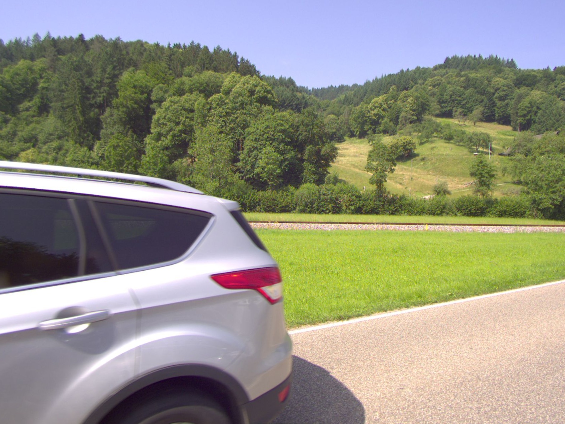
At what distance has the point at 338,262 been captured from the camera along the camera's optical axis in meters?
2.16

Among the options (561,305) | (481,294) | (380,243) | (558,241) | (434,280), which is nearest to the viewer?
(561,305)

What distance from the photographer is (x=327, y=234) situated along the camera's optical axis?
2340mm

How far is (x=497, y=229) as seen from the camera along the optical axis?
31.6 metres

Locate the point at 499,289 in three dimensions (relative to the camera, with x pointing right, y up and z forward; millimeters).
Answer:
(4609, -1582, 7357)

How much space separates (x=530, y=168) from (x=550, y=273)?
70.4m

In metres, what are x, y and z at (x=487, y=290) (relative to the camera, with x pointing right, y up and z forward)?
(4.27, -1.57, 7.22)

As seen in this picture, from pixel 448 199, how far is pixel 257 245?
75.2m

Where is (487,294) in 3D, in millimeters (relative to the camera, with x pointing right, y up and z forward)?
(4057, -1563, 6871)

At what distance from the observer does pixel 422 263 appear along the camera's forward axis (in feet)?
44.2

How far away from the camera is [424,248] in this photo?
1783 centimetres

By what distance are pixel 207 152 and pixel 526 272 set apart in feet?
195

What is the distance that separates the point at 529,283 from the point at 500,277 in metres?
0.63

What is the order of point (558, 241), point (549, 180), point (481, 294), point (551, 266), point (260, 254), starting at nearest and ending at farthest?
point (260, 254), point (481, 294), point (551, 266), point (558, 241), point (549, 180)

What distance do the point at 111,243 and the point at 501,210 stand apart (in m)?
79.7

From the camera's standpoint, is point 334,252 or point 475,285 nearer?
point 334,252

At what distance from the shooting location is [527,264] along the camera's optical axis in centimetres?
1267

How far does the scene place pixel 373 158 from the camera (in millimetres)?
70208

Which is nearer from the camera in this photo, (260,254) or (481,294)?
(260,254)

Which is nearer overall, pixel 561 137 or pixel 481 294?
pixel 481 294

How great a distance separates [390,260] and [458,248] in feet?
20.0

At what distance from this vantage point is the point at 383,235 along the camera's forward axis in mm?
24660

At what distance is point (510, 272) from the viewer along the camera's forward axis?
10.1m
